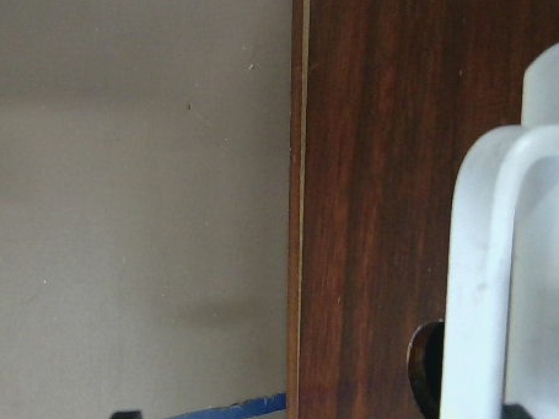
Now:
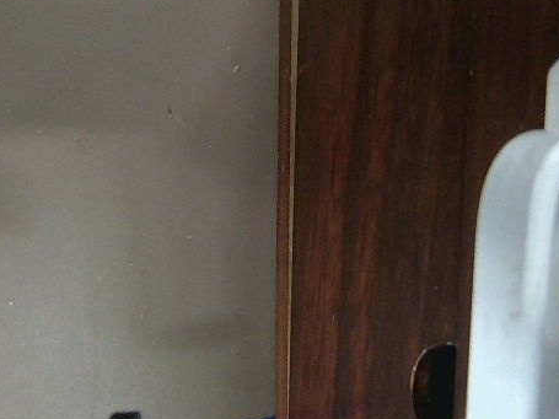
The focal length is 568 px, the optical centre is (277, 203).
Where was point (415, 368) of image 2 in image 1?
[411, 344]
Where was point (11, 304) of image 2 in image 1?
[45, 281]
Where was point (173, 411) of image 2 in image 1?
[191, 384]
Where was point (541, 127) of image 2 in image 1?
[518, 122]
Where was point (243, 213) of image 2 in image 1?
[257, 202]
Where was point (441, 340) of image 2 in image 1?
[434, 318]
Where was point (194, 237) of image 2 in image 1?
[211, 224]
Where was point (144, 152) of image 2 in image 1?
[165, 145]
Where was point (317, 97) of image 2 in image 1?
[326, 94]
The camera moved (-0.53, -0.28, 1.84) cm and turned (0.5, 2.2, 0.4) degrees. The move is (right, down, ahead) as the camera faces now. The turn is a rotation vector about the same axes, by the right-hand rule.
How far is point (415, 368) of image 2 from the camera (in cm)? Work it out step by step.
Match in image 1: (411, 344)
Lens distortion: small
Without the rotation = (411, 344) rotated by (-0.5, -2.2, -0.4) degrees = (389, 347)
Shift in x = 389 - 415 = -26 px
Pixels from centre = 389 - 277 = 112 px
Depth = (focal length * move right - pixels from centre * move ahead) / shift = (568 * (-0.53) - 112 * 1.84) / (-26) = (-301.04 - 206.08) / (-26) = -507.12 / (-26) = 19.5 cm
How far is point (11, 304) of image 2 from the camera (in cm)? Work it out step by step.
Match in image 1: (45, 281)
Lens distortion: small
Without the rotation = (45, 281) rotated by (-0.5, -2.2, -0.4) degrees = (19, 289)
Shift in y = 289 - 304 = -15 px
Pixels from centre = 289 - 203 = 86 px
Depth = (focal length * move down - pixels from centre * move ahead) / shift = (568 * (-0.28) - 86 * 1.84) / (-15) = (-159.04 - 158.24) / (-15) = -317.28 / (-15) = 21.2 cm
